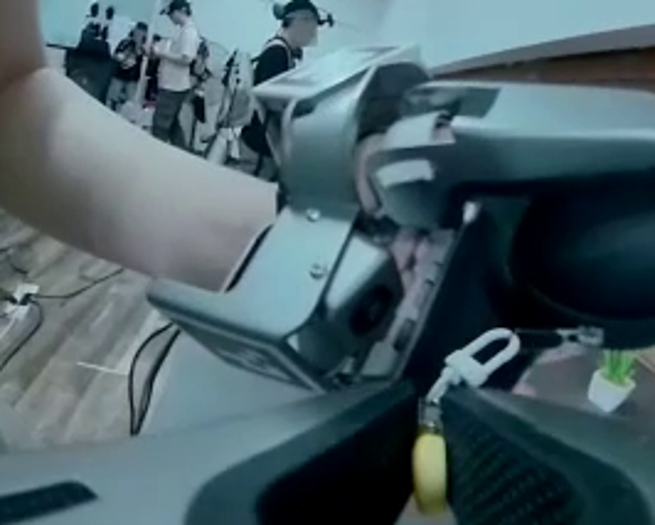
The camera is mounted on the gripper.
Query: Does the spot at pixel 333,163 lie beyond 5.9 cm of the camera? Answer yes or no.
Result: yes
